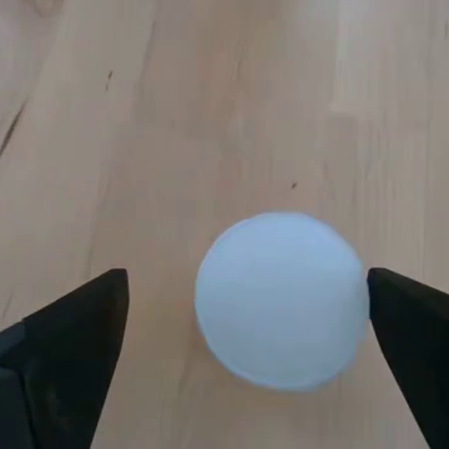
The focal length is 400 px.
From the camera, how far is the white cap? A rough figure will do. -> Approximately 10 cm.
